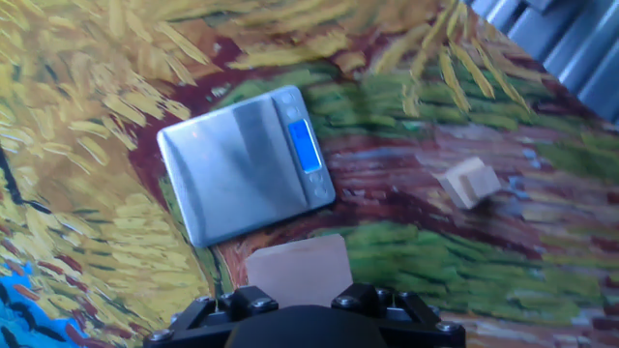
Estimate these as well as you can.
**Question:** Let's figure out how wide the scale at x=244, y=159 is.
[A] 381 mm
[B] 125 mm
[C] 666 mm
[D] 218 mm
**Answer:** [B] 125 mm

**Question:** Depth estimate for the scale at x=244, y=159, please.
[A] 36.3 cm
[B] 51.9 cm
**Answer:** [A] 36.3 cm

